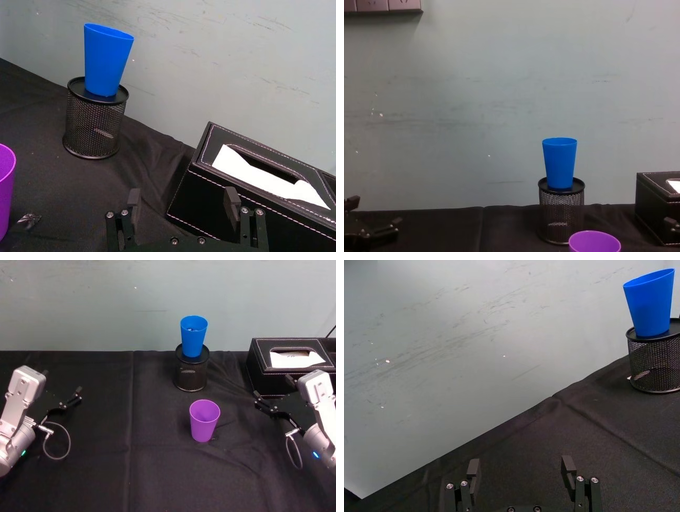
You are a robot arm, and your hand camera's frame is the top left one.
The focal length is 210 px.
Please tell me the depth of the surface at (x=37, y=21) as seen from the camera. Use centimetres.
about 77.1 centimetres
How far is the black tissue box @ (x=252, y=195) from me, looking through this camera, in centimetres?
about 20.2 centimetres
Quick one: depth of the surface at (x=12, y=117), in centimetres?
about 33.3 centimetres
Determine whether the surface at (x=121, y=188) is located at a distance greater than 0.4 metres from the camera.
nope
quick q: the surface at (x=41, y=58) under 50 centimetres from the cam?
nope
